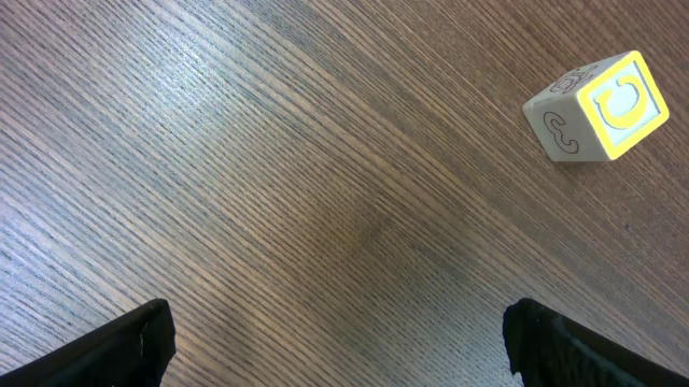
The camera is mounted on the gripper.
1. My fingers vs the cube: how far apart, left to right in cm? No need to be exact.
9 right
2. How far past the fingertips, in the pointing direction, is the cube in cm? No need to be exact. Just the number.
6
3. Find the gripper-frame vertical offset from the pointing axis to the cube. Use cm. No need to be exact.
4 up
